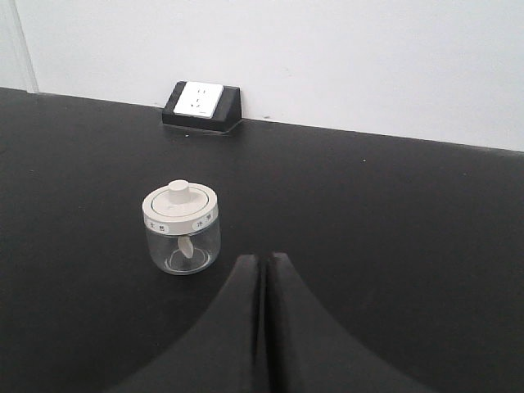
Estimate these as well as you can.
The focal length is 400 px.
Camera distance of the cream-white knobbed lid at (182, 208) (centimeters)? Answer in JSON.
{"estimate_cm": 42.2}
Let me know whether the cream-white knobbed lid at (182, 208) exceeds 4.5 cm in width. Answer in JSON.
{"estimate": true}
